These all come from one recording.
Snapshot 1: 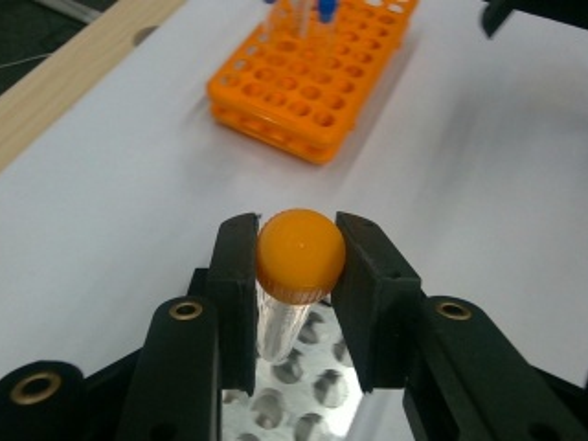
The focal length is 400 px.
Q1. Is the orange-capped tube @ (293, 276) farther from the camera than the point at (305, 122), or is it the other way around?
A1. point at (305, 122)

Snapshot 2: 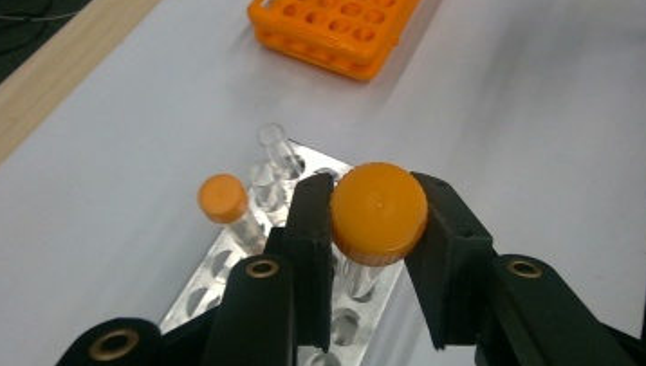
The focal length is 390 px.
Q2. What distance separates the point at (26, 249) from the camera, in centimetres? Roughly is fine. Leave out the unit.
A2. 30

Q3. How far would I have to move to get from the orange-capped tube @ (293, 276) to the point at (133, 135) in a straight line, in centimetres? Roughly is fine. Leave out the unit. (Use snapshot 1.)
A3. 33

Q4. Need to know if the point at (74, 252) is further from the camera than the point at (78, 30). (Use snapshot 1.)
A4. no

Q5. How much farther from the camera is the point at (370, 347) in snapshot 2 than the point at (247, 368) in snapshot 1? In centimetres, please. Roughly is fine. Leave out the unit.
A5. 19

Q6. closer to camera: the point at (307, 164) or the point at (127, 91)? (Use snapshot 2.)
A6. point at (307, 164)

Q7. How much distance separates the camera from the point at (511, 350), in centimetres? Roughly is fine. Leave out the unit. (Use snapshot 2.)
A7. 6

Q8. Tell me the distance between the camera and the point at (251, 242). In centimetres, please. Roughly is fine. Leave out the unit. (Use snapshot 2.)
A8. 21

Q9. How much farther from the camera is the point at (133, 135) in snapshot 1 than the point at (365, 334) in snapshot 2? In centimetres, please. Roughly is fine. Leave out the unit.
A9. 17

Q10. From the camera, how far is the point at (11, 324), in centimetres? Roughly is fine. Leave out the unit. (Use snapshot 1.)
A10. 27

